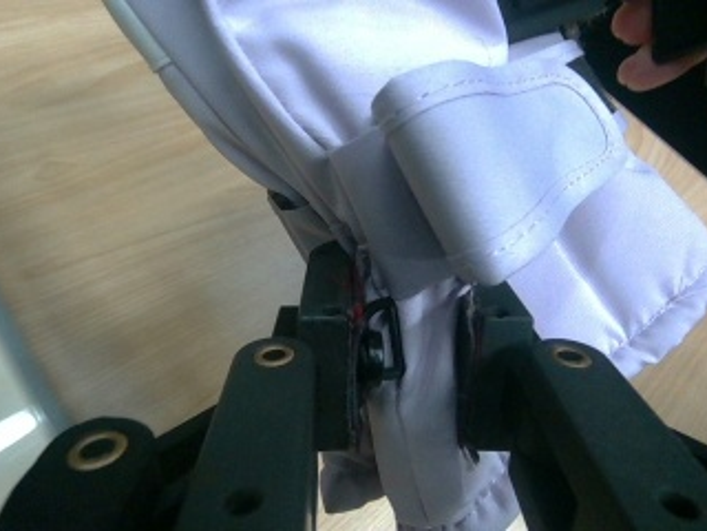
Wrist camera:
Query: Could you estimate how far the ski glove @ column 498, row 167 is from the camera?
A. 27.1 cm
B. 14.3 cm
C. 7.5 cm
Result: C.
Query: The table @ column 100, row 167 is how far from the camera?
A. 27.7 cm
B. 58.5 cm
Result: A.
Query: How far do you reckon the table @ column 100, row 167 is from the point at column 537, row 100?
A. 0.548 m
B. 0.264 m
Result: B.
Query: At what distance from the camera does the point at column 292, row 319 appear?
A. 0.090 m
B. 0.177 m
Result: A.
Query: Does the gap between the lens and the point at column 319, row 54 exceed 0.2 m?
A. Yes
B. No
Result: B.
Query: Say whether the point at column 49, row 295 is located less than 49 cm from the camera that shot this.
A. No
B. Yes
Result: B.
